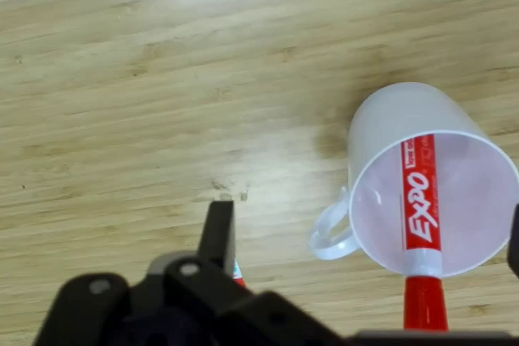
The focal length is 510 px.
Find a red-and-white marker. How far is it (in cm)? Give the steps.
Pixel: (423, 292)
Opposite edges: (403, 235), (439, 232)
Size in pixels = sqrt((439 - 403)^2 + (235 - 232)^2) = 36 px
Actual size: about 1.6 cm
Distance from the camera = focal length * actual size / size in pixels = 510 * 1.6 / 36 = 22.7 cm
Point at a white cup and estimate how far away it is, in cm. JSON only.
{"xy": [408, 111], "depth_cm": 23.6}
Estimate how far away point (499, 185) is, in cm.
22.1
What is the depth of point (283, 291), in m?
0.35
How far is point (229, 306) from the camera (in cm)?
9.8
